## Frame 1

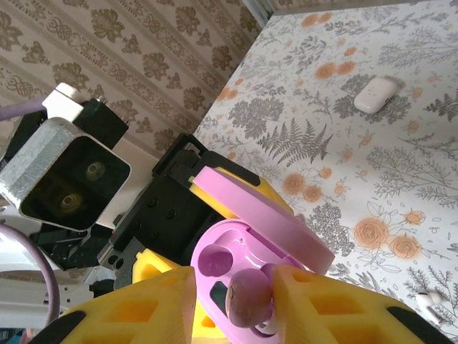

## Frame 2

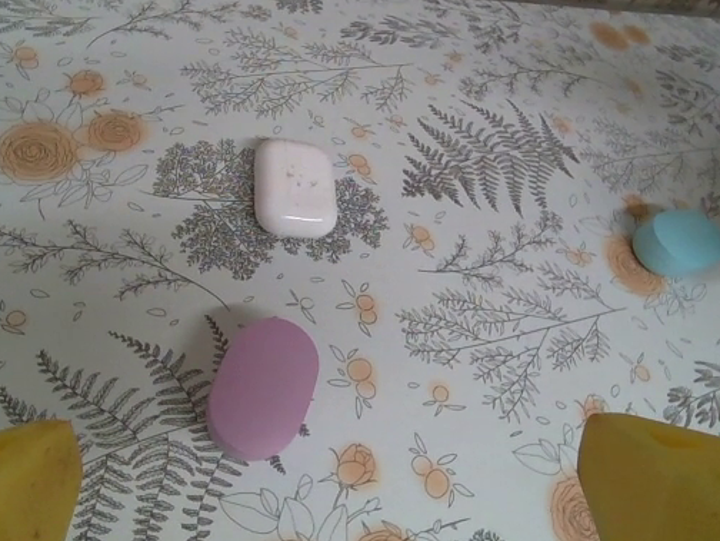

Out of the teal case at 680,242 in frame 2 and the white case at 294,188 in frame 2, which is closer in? the white case
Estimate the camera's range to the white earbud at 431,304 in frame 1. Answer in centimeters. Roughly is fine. 30 centimeters
